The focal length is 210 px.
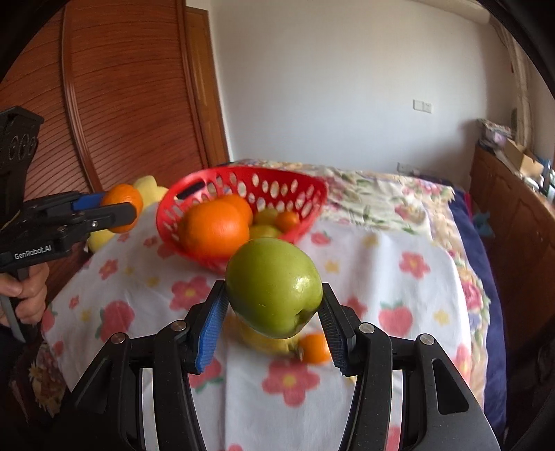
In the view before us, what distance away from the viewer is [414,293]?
234 mm

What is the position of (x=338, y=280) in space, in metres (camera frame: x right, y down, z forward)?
(0.090, 0.069, 0.273)

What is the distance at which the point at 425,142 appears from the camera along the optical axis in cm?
139.8

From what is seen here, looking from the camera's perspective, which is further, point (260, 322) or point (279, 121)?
point (279, 121)

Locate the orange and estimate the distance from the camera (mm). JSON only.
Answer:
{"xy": [124, 194], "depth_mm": 148}

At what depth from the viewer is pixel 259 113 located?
1.924 meters

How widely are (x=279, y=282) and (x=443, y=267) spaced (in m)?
0.317

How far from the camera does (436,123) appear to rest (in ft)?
4.061

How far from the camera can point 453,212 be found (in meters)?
0.772

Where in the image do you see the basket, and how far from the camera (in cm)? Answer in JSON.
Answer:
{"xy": [312, 194], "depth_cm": 31.1}

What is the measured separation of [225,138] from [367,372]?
2444mm

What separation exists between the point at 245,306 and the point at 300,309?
0.97 inches

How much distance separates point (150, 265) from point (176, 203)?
0.400 ft

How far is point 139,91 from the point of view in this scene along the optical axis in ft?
2.290

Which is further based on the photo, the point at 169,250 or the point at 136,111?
the point at 136,111

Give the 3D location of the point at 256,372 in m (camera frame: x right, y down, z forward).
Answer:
(-0.016, 0.150, 0.187)

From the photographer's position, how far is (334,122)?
1691 millimetres

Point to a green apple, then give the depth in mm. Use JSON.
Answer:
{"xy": [274, 288], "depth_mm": 88}

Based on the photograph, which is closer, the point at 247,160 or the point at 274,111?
the point at 247,160

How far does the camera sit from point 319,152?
1.934 m
